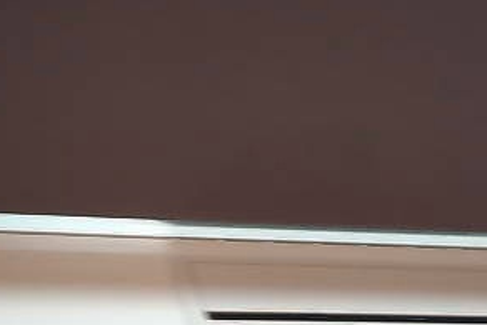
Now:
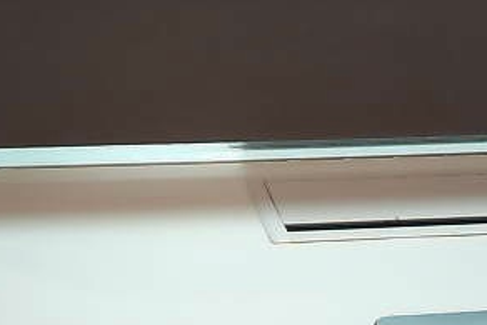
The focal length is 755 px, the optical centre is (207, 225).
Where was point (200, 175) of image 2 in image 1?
[126, 251]
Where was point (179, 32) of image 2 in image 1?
[116, 112]
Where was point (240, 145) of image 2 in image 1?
[172, 223]
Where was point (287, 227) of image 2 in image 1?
[207, 314]
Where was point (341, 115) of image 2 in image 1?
[267, 202]
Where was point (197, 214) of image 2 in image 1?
[120, 294]
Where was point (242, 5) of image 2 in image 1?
[179, 92]
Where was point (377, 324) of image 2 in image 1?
out of view
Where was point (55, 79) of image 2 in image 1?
out of view
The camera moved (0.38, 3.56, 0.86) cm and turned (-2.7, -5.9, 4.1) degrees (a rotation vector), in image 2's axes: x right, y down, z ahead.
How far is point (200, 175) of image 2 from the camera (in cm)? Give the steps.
Same point in image 1: (126, 251)
Lens distortion: small
With the camera's turn undone = (126, 251) rotated by (2.7, 5.9, -4.1) degrees = (205, 218)
Disparity in y = 218 - 175 = 43 px
Pixels from centre = 218 - 225 = -7 px
Depth = (focal length · move down - pixels from centre · move ahead) / disparity = (755 · 3.56 - (-7) · 0.86) / 43 = (2687.8 - (-6.02)) / 43 = 2693.82 / 43 = 62.6 cm
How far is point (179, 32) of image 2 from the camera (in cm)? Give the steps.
Same point in image 1: (116, 112)
Lens distortion: small
With the camera's turn undone = (116, 112) rotated by (2.7, 5.9, -4.1) degrees = (185, 80)
Disparity in y = 80 - 32 = 48 px
Pixels from centre = 80 - 225 = -145 px
Depth = (focal length · move down - pixels from centre · move ahead) / disparity = (755 · 3.56 - (-145) · 0.86) / 48 = (2687.8 - (-124.7)) / 48 = 2812.5 / 48 = 58.6 cm
